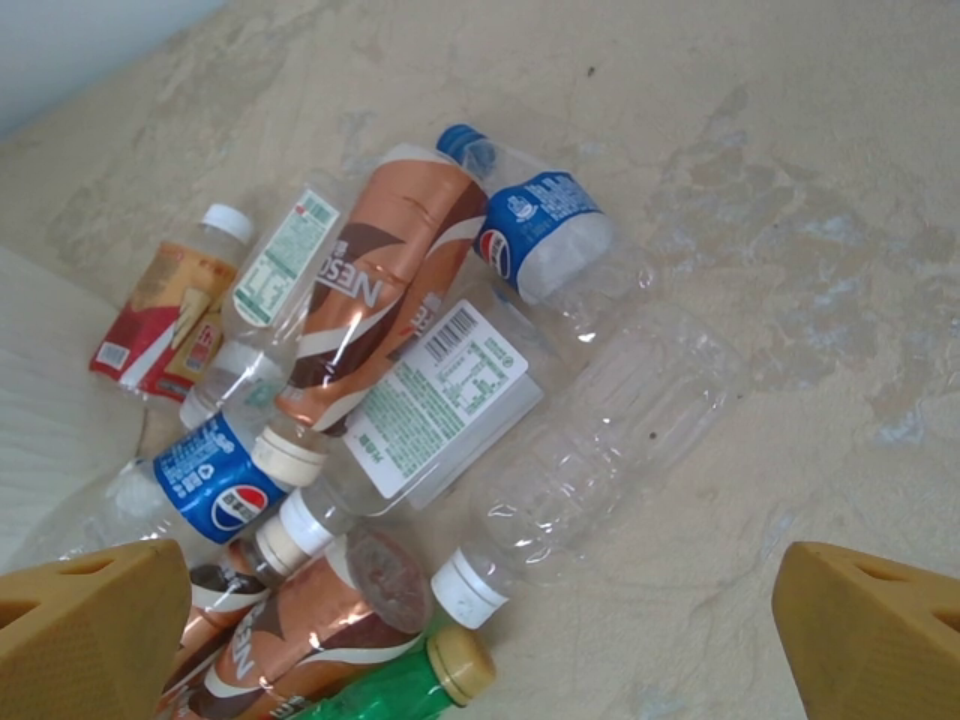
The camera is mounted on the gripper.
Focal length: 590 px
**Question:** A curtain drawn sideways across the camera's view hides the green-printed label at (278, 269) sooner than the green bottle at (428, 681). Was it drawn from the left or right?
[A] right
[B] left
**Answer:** B

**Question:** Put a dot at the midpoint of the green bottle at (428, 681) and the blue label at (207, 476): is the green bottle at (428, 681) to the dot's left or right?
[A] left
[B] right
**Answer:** B

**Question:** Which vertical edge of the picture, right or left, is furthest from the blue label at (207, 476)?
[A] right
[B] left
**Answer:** A

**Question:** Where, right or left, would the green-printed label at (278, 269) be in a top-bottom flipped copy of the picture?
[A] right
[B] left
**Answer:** B

